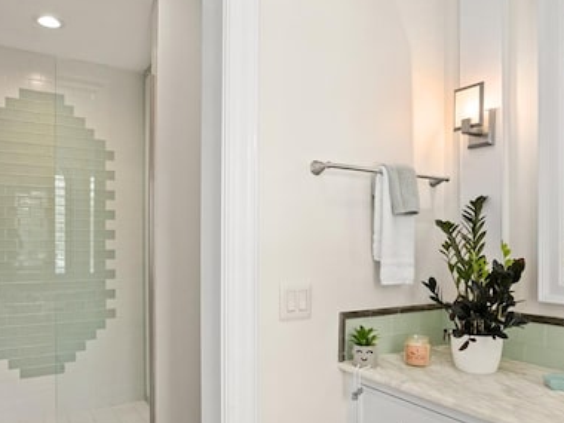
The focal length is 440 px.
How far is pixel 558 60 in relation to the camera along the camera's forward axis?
1594mm

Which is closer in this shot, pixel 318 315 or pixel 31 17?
pixel 318 315

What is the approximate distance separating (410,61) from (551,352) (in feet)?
4.12

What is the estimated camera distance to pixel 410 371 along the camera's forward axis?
4.74 feet

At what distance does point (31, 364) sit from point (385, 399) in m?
2.41

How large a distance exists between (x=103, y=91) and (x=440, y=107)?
7.42 ft

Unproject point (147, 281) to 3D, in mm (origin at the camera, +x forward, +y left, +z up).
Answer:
(2858, 895, -471)

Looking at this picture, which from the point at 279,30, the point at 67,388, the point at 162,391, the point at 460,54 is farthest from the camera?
the point at 67,388

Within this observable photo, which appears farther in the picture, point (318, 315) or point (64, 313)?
point (64, 313)

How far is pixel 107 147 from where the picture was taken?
3.01 metres

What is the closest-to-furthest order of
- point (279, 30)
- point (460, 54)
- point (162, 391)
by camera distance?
point (279, 30) → point (460, 54) → point (162, 391)

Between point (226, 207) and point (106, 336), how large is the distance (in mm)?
2037

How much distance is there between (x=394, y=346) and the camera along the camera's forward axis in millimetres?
1708

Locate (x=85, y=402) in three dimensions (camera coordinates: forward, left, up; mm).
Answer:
(2815, 1326, -1292)

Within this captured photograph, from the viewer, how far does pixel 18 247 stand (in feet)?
8.91

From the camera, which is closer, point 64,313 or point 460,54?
point 460,54

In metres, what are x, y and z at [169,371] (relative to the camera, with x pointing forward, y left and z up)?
(2.37, 0.63, -0.91)

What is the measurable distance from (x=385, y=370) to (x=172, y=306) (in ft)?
4.46

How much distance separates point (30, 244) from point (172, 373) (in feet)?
4.15

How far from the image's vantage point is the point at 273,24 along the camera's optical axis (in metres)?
1.53

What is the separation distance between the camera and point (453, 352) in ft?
4.88

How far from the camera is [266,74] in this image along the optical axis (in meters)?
1.50

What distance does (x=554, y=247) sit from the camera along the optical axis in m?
1.55
